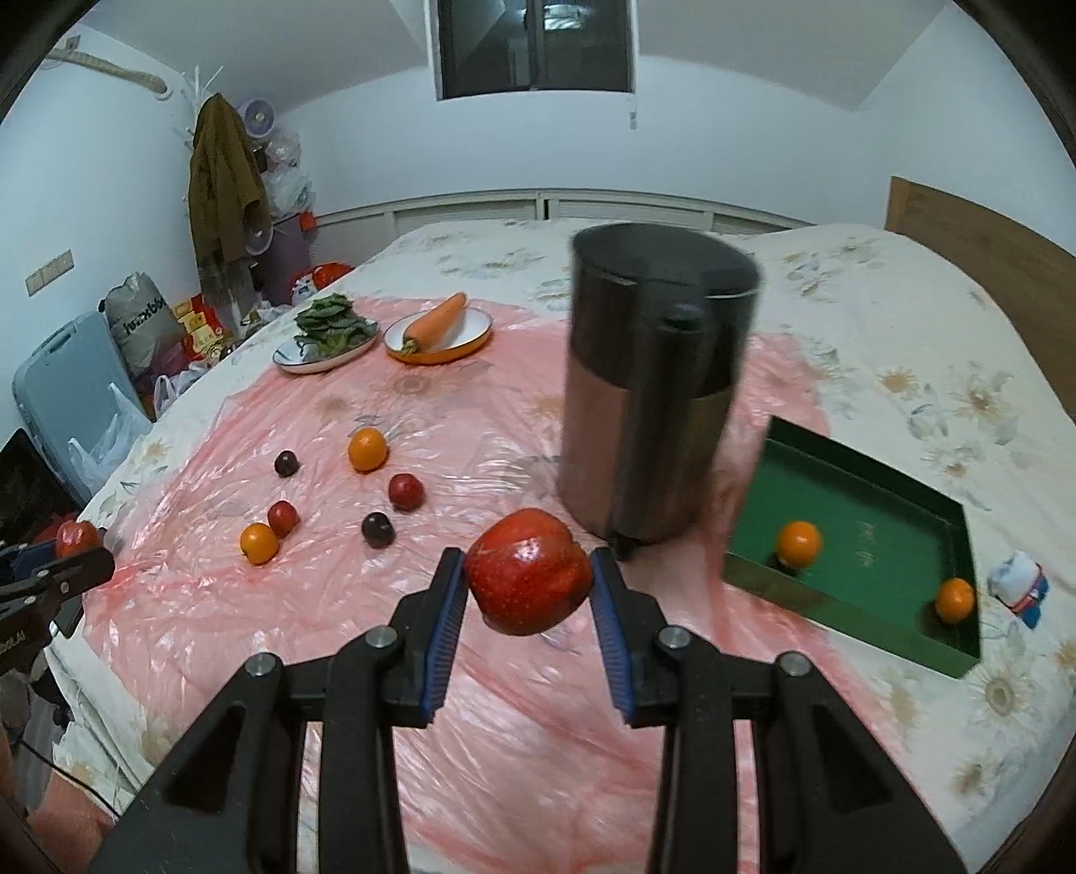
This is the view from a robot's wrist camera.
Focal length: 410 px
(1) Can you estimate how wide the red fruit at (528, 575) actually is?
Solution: Just about 2.9 cm.
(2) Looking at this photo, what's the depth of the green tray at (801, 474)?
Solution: I'd say 37.5 cm.
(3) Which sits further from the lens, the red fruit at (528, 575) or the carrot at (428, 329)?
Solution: The carrot, it's more distant.
